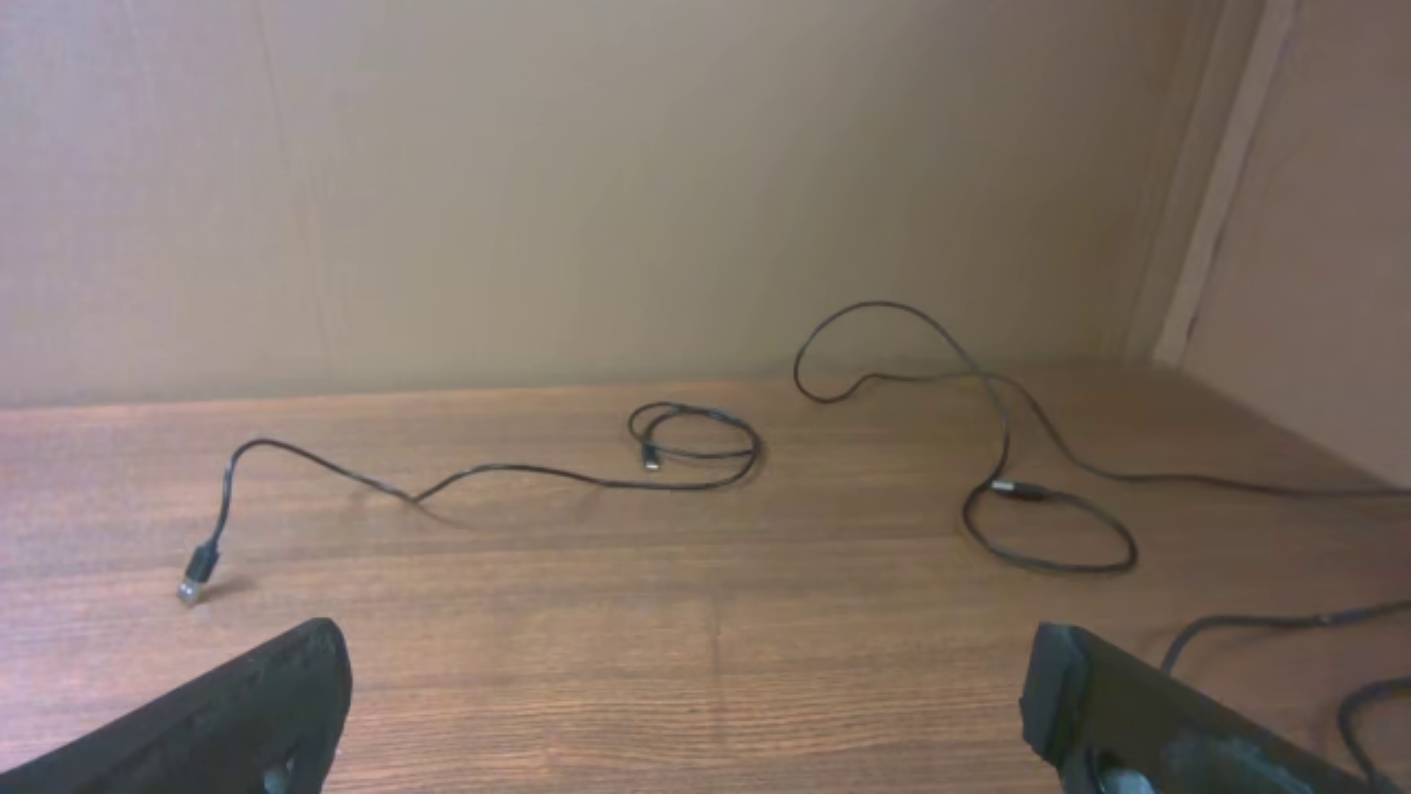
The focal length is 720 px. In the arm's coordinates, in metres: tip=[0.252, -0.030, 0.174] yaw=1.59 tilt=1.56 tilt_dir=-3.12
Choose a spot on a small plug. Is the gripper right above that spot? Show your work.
Small plug: at (203, 559)
Where the gripper would land: below the image
Gap right in the image ≈ -0.267 m
Gap up in the image ≈ 0.234 m
Image right, in the arm's axes = (cos(yaw), sin(yaw)) = (cos(1.59), sin(1.59)) = (-0.019, 1.000)
Image up, in the arm's axes = (-sin(yaw), cos(yaw)) = (-1.000, -0.019)
Move = gap right × image right + gap up × image up = -0.267 × (-0.019, 1.000) + 0.234 × (-1.000, -0.019) = (-0.229, -0.271) m
Target = tip + move = (0.252, -0.030) + (-0.229, -0.271) = (0.023, -0.301) m
Distance to move = √((-0.229)² + (-0.271)²) = 0.355 m
Lined up (within 0.02 m)? 0.355 ≥ 0.02, so no
